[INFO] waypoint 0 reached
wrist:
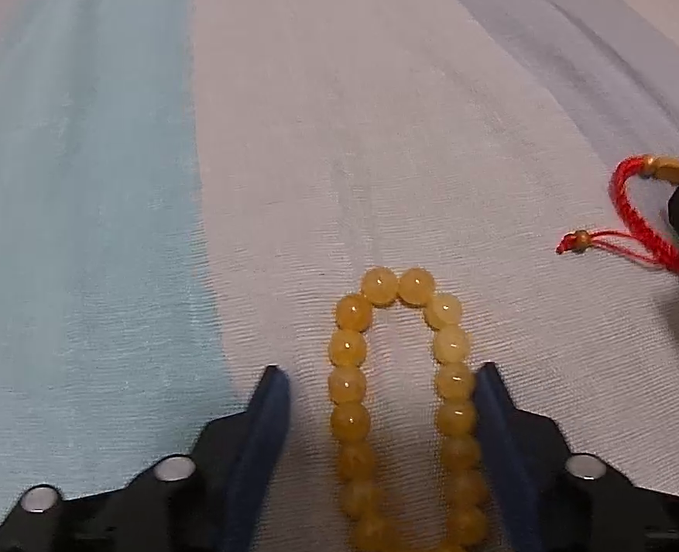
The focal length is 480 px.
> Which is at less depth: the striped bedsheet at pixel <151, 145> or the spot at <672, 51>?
The striped bedsheet at pixel <151, 145>.
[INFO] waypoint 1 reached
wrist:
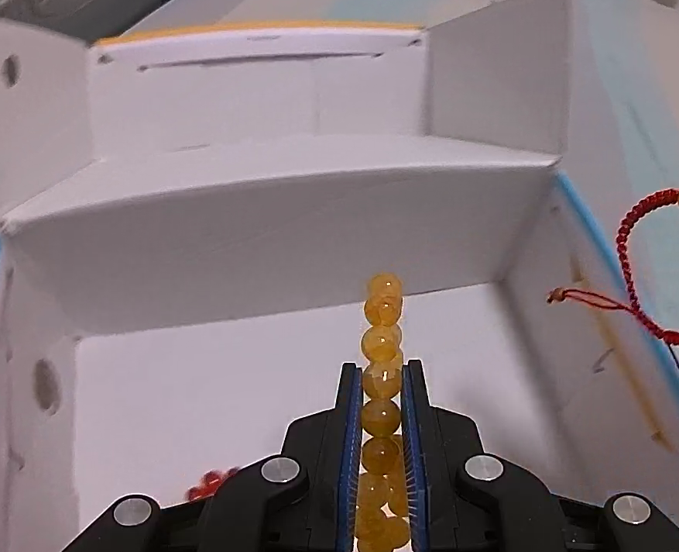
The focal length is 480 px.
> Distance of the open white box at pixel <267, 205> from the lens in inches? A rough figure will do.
10 inches.
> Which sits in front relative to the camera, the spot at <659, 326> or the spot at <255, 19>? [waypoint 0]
The spot at <659, 326>.
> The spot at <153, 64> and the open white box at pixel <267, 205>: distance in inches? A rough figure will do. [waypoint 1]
10 inches.
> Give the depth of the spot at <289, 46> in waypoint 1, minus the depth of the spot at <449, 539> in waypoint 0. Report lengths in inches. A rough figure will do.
13 inches.
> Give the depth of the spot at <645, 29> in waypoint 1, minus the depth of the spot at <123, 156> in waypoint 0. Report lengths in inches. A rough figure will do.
23 inches.
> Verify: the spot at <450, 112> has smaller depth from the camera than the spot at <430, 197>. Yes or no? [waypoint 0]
No.
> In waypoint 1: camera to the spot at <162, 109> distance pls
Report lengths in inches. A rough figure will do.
16 inches.
